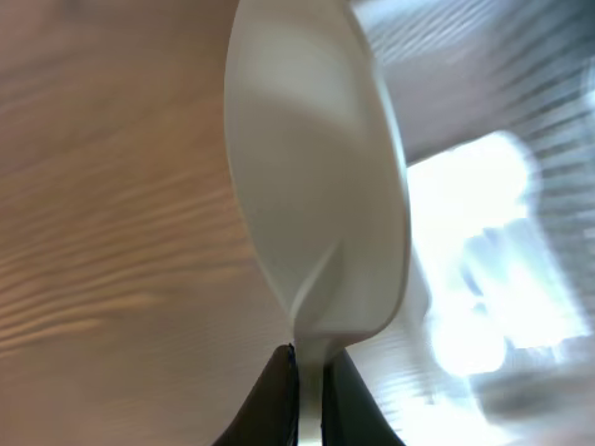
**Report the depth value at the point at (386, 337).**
Approximately 32.5 cm

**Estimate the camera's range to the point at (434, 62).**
Approximately 31.0 cm

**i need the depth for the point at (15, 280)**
Approximately 35.0 cm

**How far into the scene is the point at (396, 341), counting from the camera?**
Approximately 32.5 cm

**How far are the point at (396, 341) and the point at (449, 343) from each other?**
Approximately 4.1 cm

